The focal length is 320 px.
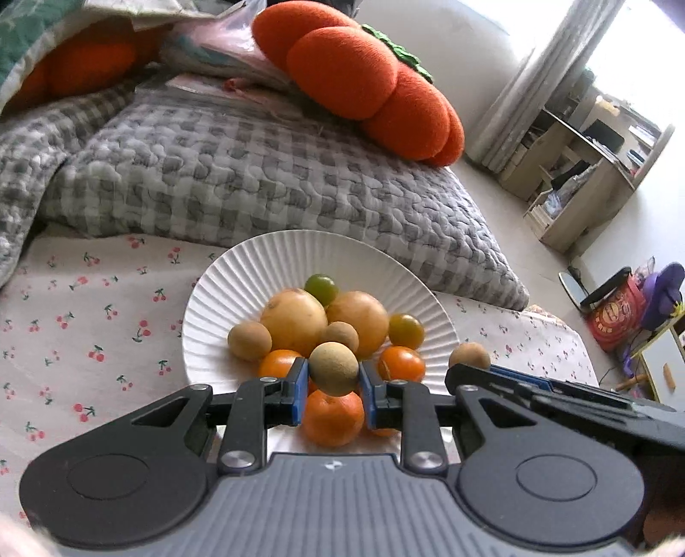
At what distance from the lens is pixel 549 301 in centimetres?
124.7

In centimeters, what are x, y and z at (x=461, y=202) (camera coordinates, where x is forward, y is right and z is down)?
(38.6, 16.9, -11.9)

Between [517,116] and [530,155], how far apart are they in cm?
29.3

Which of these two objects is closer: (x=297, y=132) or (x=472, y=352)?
(x=472, y=352)

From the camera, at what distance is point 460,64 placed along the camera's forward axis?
161.9cm

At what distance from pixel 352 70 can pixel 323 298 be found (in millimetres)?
247

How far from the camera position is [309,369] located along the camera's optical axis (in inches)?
5.78

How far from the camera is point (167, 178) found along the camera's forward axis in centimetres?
23.8

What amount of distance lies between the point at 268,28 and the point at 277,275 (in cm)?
31.4

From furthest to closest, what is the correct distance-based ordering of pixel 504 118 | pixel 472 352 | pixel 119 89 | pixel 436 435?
pixel 504 118 → pixel 119 89 → pixel 472 352 → pixel 436 435

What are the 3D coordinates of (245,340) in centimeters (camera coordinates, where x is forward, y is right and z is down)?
(19.0, -5.3, 2.9)

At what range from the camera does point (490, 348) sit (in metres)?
0.335

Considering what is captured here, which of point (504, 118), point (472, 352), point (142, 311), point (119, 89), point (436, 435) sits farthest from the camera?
point (504, 118)

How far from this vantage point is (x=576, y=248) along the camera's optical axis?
163.3 centimetres

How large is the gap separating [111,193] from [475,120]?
7.875 feet

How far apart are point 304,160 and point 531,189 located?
7.698 ft

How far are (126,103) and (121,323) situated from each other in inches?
13.84

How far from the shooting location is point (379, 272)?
0.934ft

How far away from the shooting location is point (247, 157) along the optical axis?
0.899 feet

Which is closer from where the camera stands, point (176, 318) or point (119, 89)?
point (176, 318)

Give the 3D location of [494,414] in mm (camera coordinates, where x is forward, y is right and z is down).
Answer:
(80, 47, 35)

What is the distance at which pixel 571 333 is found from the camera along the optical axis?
43.7 centimetres
